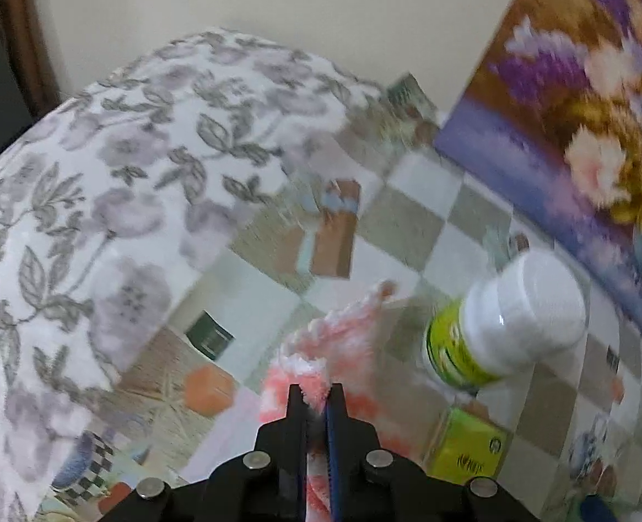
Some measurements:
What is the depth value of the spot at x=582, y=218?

About 276 millimeters.

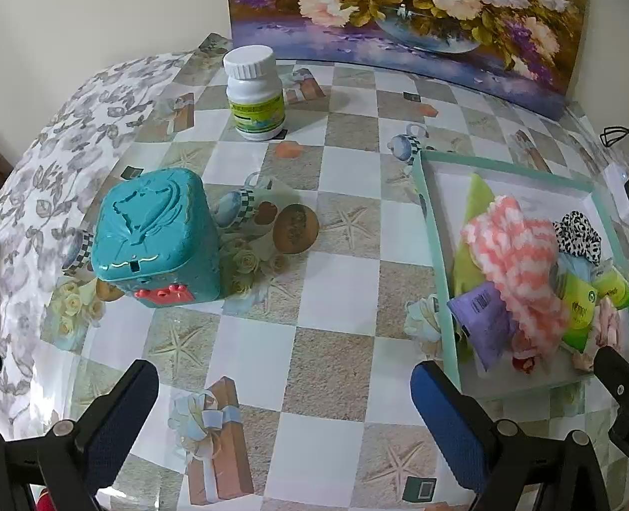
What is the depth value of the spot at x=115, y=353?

About 213 millimeters.

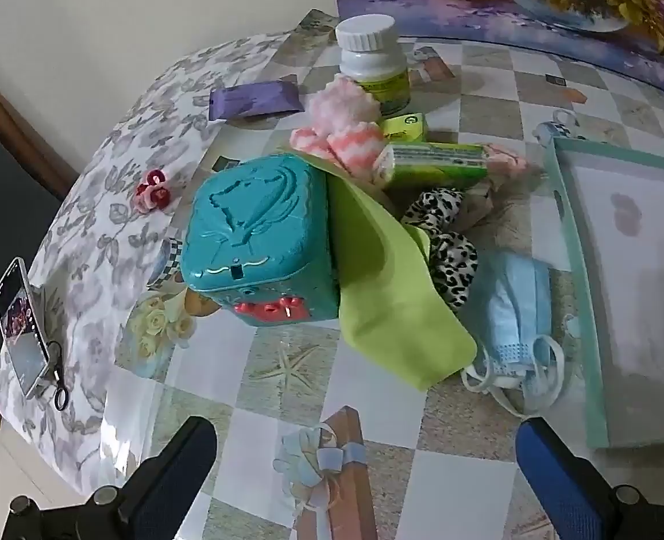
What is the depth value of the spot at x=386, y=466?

About 181 millimeters.

